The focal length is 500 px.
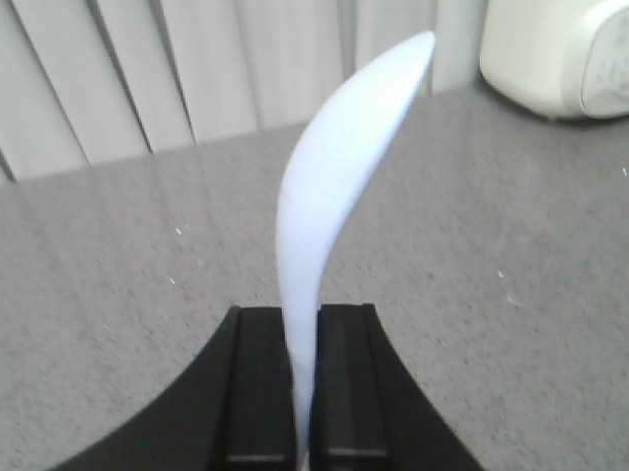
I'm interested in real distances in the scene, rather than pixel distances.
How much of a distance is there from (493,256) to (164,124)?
0.44 metres

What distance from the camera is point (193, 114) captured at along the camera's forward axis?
66.4 centimetres

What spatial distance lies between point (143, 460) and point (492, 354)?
0.39 m

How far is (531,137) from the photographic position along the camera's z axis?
2.091 feet

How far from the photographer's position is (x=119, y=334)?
1.476 feet

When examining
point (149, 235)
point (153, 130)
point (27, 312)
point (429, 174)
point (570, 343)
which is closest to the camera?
point (570, 343)

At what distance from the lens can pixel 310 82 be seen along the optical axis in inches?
27.16

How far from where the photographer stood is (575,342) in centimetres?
41.0

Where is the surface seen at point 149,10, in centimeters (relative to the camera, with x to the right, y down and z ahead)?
(-19.2, -26.3, 57.1)

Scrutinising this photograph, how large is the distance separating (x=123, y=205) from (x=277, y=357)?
55.5 cm

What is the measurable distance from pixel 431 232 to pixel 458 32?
34.4 cm

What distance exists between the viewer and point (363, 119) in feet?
0.28

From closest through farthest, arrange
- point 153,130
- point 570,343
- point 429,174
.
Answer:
point 570,343 → point 429,174 → point 153,130

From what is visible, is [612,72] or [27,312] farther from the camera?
[612,72]

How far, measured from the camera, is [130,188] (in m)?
0.62

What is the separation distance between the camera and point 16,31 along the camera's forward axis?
542 millimetres

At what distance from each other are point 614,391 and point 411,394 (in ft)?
1.20

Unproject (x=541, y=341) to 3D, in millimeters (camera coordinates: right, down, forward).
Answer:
(181, 85, 413)

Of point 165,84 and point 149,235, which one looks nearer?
point 149,235

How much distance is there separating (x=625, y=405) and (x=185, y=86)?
0.56m

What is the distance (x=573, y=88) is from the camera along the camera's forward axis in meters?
0.59

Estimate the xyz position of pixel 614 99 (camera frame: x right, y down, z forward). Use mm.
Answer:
(358, -163, 607)

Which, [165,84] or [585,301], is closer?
[585,301]
